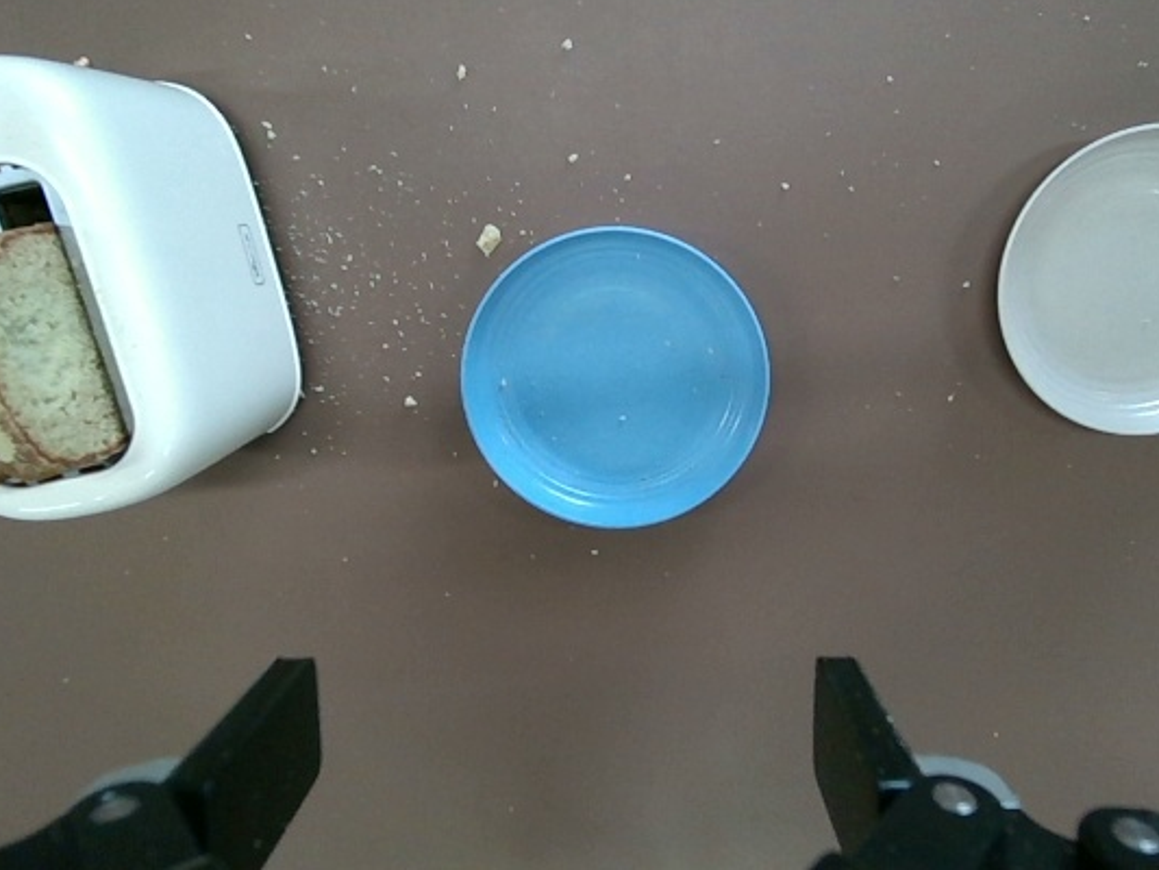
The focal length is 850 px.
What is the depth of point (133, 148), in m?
0.412
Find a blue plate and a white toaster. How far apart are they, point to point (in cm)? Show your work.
Blue plate: pixel (612, 359), depth ≈ 55.5 cm
White toaster: pixel (129, 162), depth ≈ 40.6 cm
Gap across the image ≈ 25.2 cm
Depth gap = 55.5 - 40.6 = 14.9 cm
Straight-line distance = √(gap across the image² + depth gap²) = √(25.2² + 14.9²) = 29.3 cm
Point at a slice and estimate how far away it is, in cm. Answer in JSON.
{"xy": [3, 314], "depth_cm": 37.0}
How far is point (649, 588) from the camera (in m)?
0.591
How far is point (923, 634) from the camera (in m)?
0.597
